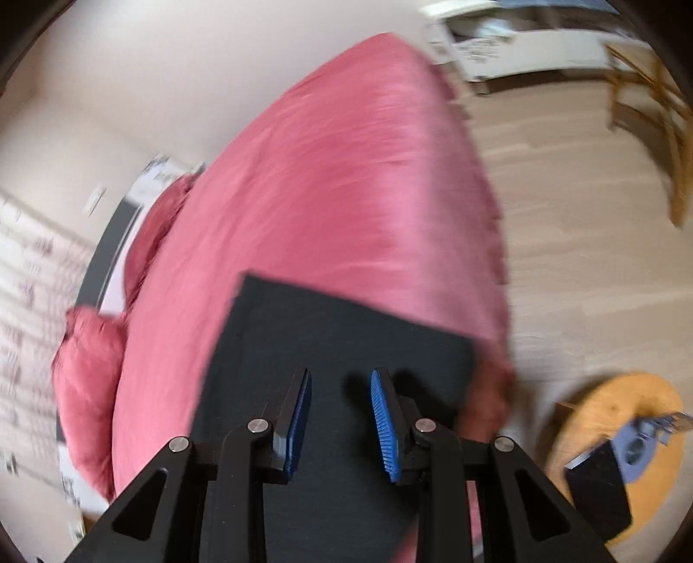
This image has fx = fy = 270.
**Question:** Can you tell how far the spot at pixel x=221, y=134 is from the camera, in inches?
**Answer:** 55.0 in.

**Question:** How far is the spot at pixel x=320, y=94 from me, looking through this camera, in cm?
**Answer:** 41.1 cm.

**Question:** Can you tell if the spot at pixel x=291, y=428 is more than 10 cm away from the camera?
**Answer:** No.

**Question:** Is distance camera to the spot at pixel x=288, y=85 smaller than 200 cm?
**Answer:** Yes.

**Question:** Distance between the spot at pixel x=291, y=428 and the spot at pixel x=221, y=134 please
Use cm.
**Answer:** 192.1 cm.

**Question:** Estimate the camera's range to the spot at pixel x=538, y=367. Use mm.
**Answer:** 397 mm.

